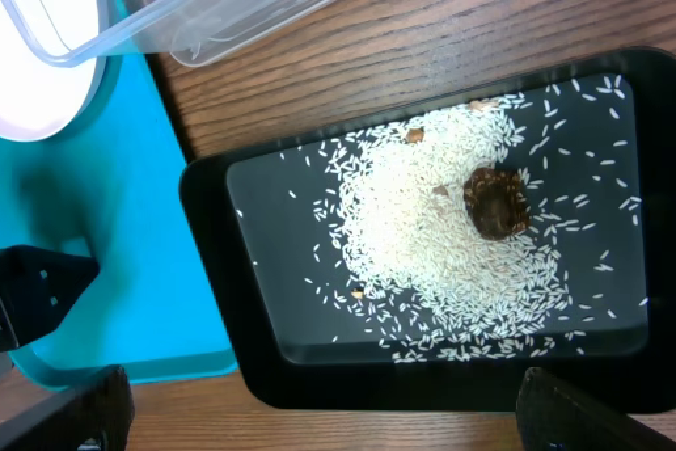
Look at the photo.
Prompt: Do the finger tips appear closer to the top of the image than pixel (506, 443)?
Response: Yes

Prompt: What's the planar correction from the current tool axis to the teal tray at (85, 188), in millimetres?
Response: Left: 199 millimeters; down: 40 millimeters

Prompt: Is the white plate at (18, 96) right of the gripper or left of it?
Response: Left

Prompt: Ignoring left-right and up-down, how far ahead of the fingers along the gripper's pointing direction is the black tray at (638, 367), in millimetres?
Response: Approx. 121 millimeters

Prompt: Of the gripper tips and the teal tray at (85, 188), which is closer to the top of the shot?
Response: The teal tray at (85, 188)

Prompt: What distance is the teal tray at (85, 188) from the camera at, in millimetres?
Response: Approx. 352 millimeters

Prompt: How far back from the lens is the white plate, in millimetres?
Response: Approx. 335 millimeters

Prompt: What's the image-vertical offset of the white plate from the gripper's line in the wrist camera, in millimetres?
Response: Up: 32 millimeters

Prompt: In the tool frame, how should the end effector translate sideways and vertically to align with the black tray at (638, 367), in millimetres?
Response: Right: 184 millimeters; down: 102 millimeters

